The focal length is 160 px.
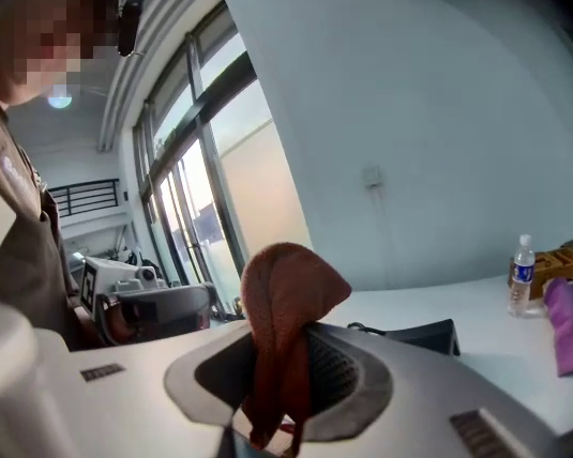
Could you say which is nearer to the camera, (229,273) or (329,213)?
(329,213)

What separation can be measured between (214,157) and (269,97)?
0.96 meters

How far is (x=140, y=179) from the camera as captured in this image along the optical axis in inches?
106.29

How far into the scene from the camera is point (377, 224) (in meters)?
0.68

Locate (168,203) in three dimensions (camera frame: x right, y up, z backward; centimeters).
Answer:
(-183.3, 42.3, -216.9)

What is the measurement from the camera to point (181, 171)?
1896 millimetres

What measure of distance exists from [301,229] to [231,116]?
1.32 meters

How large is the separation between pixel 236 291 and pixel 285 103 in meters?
1.76

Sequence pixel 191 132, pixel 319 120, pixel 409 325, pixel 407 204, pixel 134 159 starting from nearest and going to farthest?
pixel 409 325 < pixel 407 204 < pixel 319 120 < pixel 191 132 < pixel 134 159

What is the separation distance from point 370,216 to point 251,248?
1.10m

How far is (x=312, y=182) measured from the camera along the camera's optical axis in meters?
0.79

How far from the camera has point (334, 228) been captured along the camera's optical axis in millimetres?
775

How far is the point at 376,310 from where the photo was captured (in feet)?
1.66

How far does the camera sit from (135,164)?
274.1cm

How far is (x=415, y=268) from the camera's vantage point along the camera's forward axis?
617 mm

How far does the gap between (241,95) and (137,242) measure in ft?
10.90

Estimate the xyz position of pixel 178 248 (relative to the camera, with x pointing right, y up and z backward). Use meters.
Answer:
(-1.686, -0.290, -2.203)

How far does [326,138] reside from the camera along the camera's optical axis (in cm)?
72.7

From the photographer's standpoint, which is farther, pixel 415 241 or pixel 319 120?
pixel 319 120

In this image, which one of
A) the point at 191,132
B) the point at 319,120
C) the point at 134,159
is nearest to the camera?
the point at 319,120

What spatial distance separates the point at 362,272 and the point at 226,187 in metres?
1.40

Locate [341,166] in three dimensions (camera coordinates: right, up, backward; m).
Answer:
(0.254, 0.292, -0.718)
